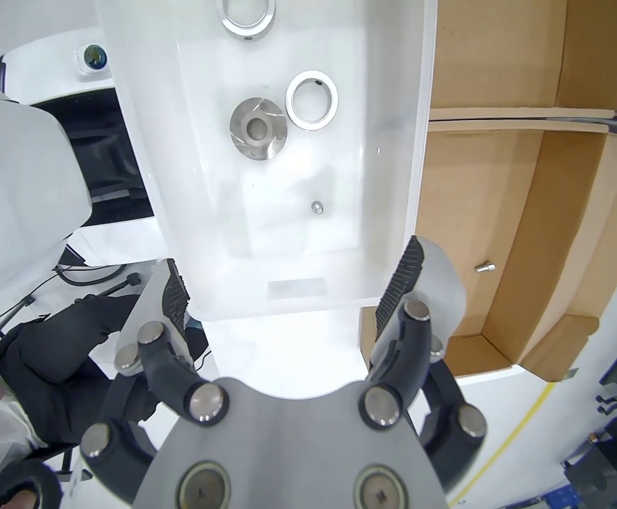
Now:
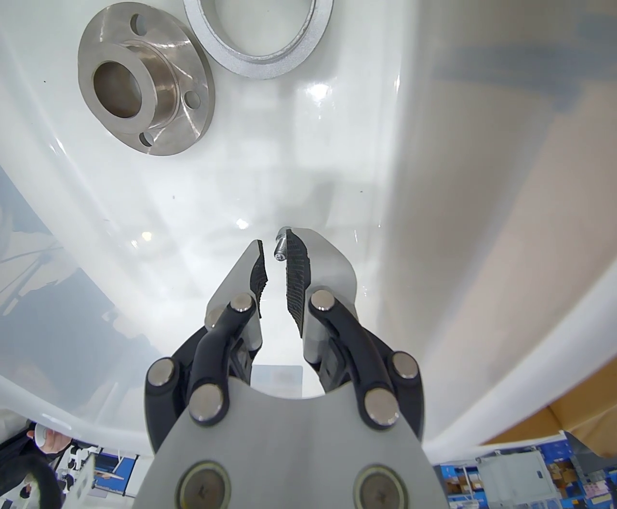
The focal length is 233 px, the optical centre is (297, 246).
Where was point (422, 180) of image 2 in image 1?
[376, 170]
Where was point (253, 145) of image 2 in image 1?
[299, 158]
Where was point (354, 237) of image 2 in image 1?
[346, 209]
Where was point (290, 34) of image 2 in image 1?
[321, 115]
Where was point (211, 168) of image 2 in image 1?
[277, 169]
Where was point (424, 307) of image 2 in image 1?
[384, 225]
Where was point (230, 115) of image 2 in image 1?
[291, 144]
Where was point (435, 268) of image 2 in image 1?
[384, 203]
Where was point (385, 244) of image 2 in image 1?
[363, 212]
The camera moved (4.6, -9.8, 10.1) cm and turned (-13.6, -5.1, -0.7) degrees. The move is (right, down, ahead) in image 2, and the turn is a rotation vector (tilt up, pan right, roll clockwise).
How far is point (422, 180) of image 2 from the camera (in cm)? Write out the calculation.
Match in image 1: (376, 170)
Lens distortion: small
Corrected for the turn = (376, 170) rotated by (13.6, 5.1, 0.7) degrees = (413, 99)
Parallax in y = 99 - 180 = -81 px
Pixels from centre = 99 - 246 = -147 px
Depth = (focal length × move down - pixels from centre × move ahead) / parallax = (233 × (-9.8) - (-147) × 10.1) / (-81) = (-2283.4 - (-1484.7)) / (-81) = -798.7 / (-81) = 9.9 cm
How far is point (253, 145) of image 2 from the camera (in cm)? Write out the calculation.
Match in image 1: (299, 158)
Lens distortion: small
Corrected for the turn = (299, 158) rotated by (13.6, 5.1, 0.7) degrees = (323, 87)
Parallax in x = 323 - 253 = 70 px
Pixels from centre = 323 - 297 = 26 px
Depth = (focal length × move right - pixels from centre × move ahead) / parallax = (233 × 4.6 - 26 × 10.1) / 70 = (1071.8 - 262.6) / 70 = 809.2 / 70 = 11.6 cm
